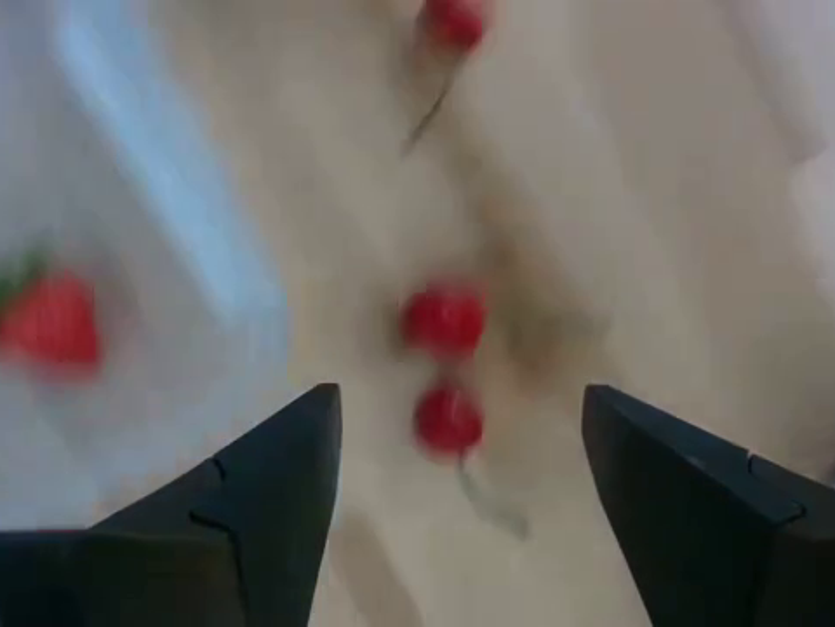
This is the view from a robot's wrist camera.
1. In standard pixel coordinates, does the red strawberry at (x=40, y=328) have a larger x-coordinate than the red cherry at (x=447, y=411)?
no
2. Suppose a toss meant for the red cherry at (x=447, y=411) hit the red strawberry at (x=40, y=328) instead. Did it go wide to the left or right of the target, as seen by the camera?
left
